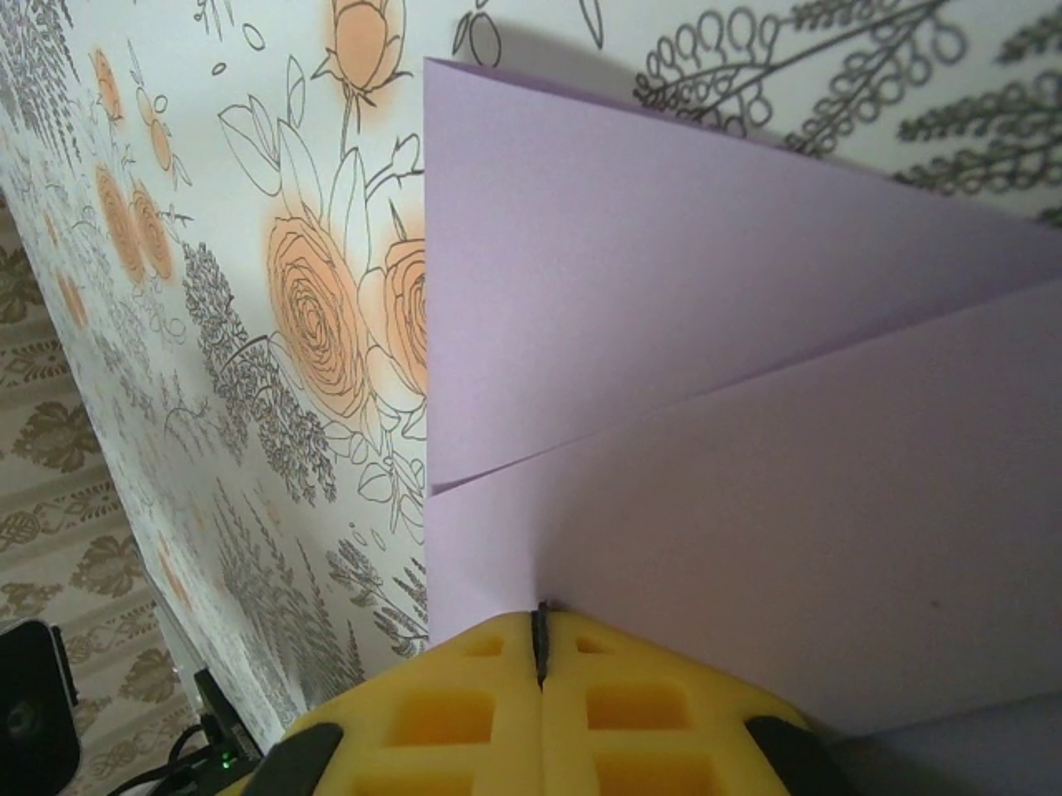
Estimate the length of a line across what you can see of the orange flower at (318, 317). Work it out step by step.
True size ≈ 3.8 cm
Opposite edges: (297, 218), (339, 416)
Apparent size = √((339 − 297)² + (416 − 218)²) = 202 px
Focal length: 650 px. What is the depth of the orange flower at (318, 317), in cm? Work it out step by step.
Distance = focal length × true size / apparent size = 650 × 3.8 / 202 = 12.2 cm
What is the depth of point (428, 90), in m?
0.074
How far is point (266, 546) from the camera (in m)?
0.210
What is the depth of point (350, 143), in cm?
9.3
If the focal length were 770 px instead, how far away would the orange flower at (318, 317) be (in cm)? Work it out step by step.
Distance = focal length × true size / apparent size = 770 × 3.8 / 202 = 14.5 cm
